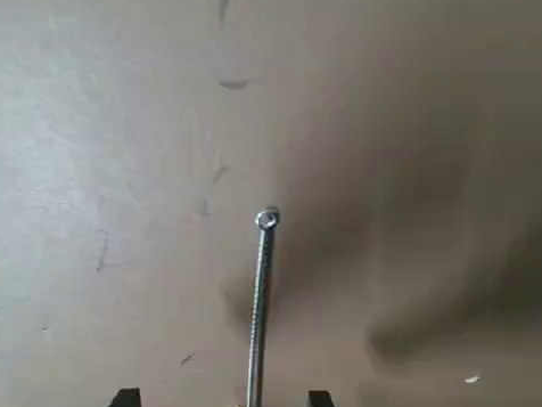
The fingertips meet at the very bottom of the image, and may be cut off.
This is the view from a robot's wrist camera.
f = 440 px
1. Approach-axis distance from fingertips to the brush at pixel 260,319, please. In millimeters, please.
15 millimeters
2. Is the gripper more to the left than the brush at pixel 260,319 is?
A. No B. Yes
B. Yes
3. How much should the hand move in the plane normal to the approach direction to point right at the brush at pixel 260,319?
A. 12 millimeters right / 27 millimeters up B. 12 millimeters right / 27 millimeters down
A. 12 millimeters right / 27 millimeters up
